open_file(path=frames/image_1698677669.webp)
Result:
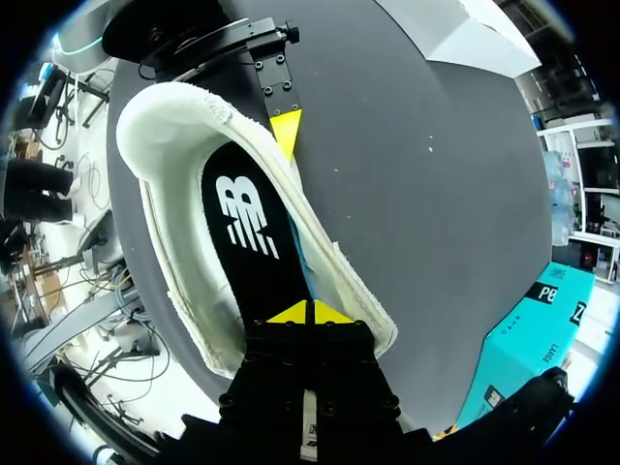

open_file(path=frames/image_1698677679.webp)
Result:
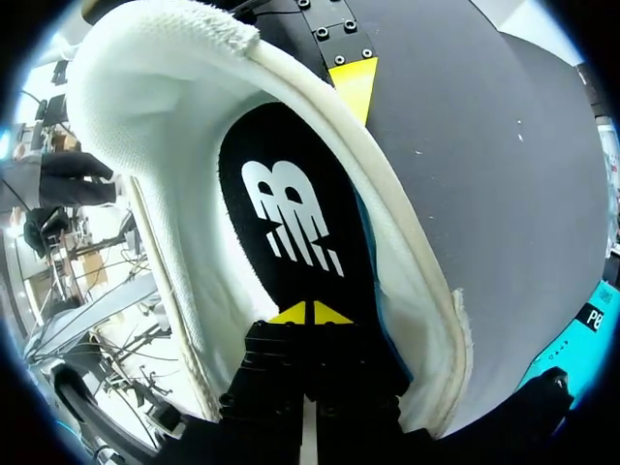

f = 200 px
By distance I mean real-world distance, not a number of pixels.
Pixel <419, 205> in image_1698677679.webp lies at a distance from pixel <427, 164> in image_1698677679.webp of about 0.026 meters.
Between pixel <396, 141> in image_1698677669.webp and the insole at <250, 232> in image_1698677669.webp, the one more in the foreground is the insole at <250, 232> in image_1698677669.webp.
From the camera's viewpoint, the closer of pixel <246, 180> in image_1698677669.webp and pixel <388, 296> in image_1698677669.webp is pixel <246, 180> in image_1698677669.webp.
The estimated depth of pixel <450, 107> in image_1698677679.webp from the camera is 0.093 meters.
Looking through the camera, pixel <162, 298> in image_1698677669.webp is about 0.166 meters away.
